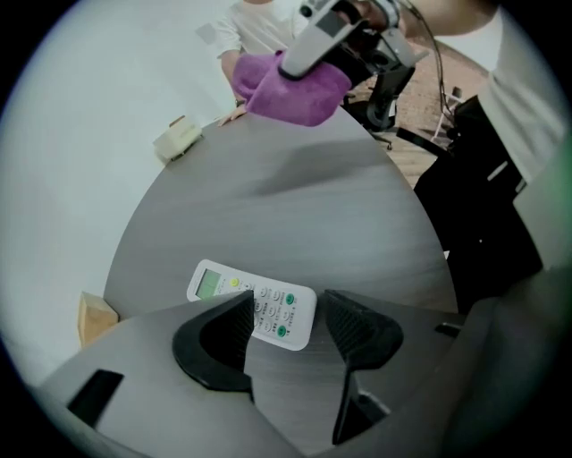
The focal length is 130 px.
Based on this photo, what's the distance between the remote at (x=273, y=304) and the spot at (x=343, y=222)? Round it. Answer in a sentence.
The segment joining the remote at (x=273, y=304) and the spot at (x=343, y=222) has a length of 11 cm.

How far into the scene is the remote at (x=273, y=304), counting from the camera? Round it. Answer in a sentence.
The remote at (x=273, y=304) sits 10 cm from the camera.

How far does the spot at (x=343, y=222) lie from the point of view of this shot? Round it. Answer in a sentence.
The camera sees the spot at (x=343, y=222) at a depth of 14 cm.

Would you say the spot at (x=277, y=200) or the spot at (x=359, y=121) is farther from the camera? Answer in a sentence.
Of the spot at (x=277, y=200) and the spot at (x=359, y=121), the camera is farther from the spot at (x=359, y=121).

